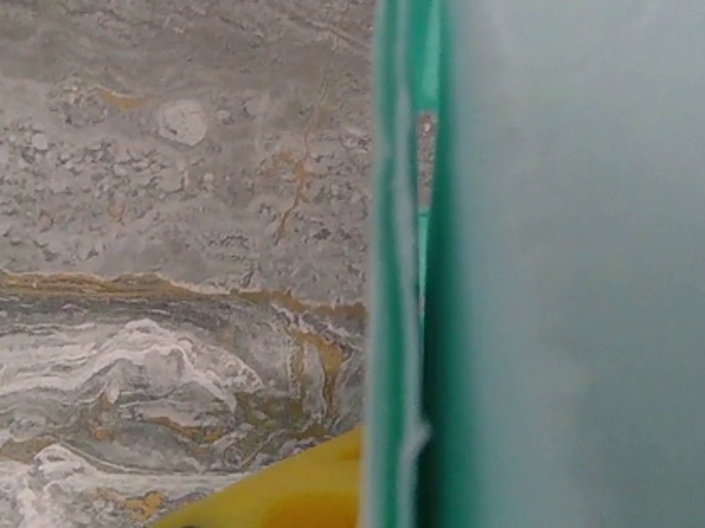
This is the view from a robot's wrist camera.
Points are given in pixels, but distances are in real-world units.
Straight-line distance, point (125,108) to point (138,132): 6 mm.
From the lens, point (138,132) is about 148 mm away.
Point (56,345) appears at a camera distance of 149 mm.
The photo places point (372,24) at a depth of 154 mm.
From where the picture was taken, point (135,108) is about 147 mm away.
From where the picture was taken, point (278,246) is about 154 mm away.
